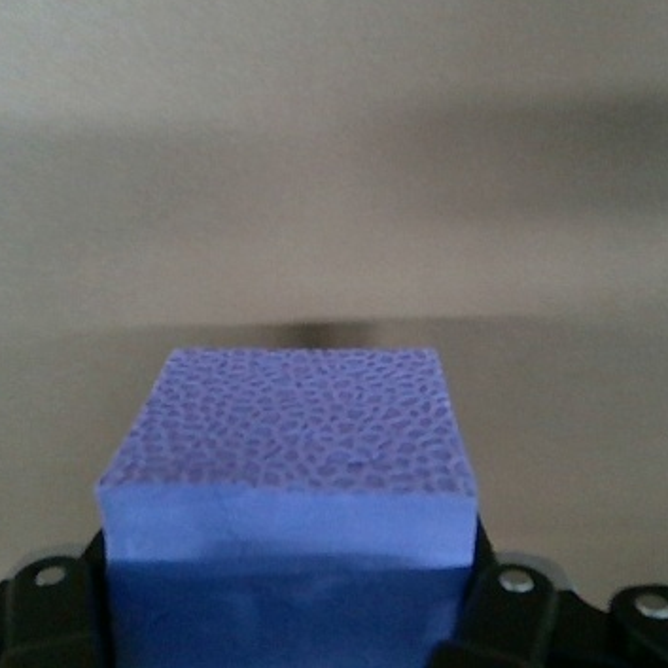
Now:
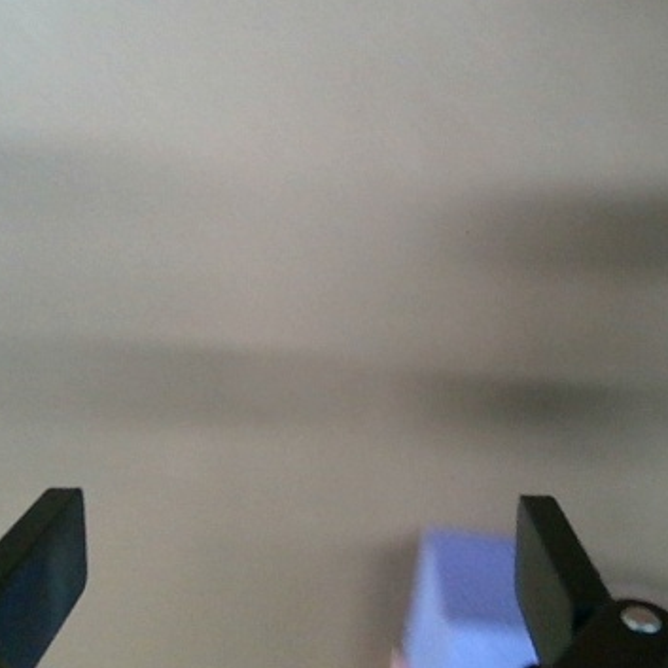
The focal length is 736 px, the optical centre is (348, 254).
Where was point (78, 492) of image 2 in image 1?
on the gripper
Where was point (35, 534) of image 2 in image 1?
on the gripper
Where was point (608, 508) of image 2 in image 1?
[503, 387]
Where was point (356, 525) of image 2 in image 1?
hidden
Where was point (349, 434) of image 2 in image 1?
[93, 317]
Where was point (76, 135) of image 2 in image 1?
out of view
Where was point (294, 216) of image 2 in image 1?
out of view
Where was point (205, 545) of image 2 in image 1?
out of view
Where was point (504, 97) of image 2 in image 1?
out of view
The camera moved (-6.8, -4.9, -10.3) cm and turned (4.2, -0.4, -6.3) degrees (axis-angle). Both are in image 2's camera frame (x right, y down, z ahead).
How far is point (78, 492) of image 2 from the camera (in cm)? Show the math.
In image 1: it moves with the camera, so can't triangulate
Depth ≈ 14.8 cm
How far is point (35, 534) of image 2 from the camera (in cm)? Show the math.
In image 1: it moves with the camera, so can't triangulate
Depth ≈ 12.8 cm
